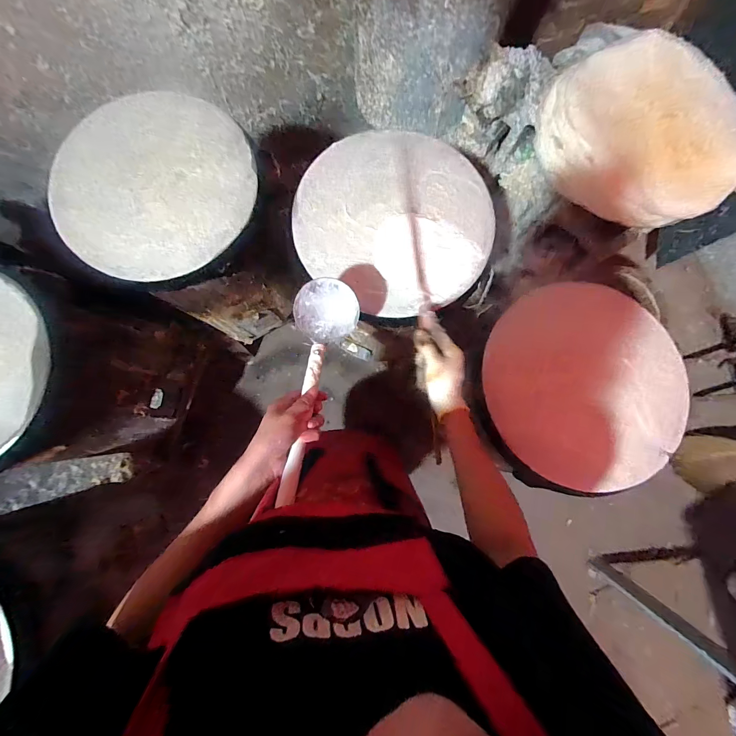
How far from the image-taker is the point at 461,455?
19.93 inches

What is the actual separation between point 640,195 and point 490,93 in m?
0.423

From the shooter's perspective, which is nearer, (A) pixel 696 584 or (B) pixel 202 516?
(B) pixel 202 516

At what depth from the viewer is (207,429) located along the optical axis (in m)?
1.308

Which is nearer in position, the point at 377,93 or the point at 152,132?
the point at 152,132

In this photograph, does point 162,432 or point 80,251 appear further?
point 162,432

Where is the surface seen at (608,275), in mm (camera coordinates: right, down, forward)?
(789, -303, 1135)

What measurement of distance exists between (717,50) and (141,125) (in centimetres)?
192.9

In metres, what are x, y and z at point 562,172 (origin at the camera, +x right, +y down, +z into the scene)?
(0.391, -0.393, 0.697)

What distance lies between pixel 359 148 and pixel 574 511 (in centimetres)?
153.6

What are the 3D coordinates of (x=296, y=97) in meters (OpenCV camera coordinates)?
(-0.247, -0.930, 1.189)

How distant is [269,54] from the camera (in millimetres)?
1035

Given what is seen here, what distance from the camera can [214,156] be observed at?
0.655 metres

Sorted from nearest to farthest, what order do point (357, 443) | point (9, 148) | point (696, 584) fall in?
1. point (357, 443)
2. point (9, 148)
3. point (696, 584)

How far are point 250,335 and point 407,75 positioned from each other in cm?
82.0

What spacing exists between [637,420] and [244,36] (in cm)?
135.2

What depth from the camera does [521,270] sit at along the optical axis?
44.97 inches

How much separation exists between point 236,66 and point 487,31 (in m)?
0.718

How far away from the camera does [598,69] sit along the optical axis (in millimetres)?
684

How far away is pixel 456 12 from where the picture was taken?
0.707 meters

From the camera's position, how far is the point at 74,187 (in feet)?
2.092

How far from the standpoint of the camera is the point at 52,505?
91.5 centimetres

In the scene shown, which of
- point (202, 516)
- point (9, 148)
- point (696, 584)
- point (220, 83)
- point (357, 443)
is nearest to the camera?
point (202, 516)
